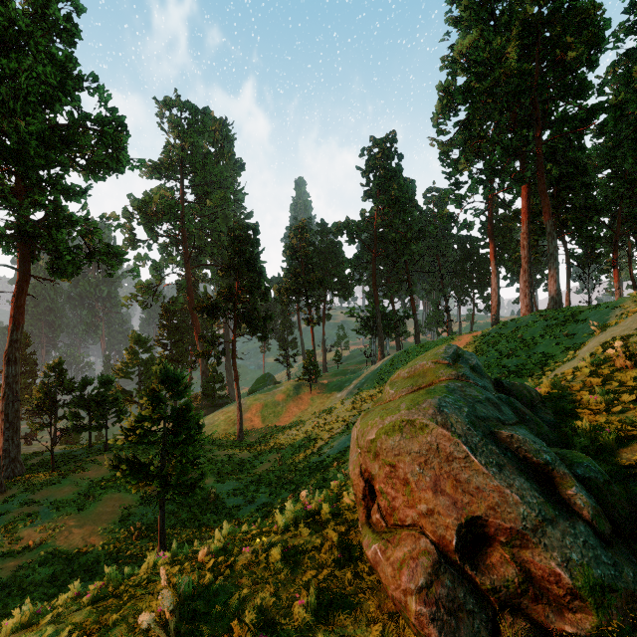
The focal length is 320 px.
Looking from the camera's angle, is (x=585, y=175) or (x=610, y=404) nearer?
(x=610, y=404)

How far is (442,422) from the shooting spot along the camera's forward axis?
3934 mm

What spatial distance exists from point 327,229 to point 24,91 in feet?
162

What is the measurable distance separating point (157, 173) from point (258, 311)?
4304 centimetres

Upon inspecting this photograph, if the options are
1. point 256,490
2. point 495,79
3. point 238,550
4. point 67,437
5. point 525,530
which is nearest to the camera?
point 525,530

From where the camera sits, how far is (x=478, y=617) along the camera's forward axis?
3074 mm

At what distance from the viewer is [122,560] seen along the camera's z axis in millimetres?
14016

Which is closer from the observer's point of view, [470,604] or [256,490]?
[470,604]

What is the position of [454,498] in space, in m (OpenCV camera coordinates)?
(1.47, 1.94, 3.44)

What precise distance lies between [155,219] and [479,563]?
59189mm

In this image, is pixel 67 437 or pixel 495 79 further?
pixel 67 437

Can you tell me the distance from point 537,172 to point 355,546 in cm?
3249

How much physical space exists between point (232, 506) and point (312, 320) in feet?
100.0

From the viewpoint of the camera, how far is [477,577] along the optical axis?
3.21 metres

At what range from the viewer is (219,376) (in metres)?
52.9

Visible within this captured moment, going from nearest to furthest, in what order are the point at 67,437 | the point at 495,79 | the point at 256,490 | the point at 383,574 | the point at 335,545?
the point at 383,574 < the point at 335,545 < the point at 256,490 < the point at 495,79 < the point at 67,437

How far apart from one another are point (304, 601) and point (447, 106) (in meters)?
39.7

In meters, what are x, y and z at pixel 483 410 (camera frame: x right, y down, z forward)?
(2.30, 1.29, 4.45)

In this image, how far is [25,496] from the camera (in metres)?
18.8

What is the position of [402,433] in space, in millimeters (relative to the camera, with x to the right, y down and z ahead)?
(1076, 1471, 4074)

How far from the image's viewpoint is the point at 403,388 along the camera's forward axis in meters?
5.95

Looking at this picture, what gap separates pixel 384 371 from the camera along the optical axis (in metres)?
37.0

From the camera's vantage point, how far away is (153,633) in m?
3.88
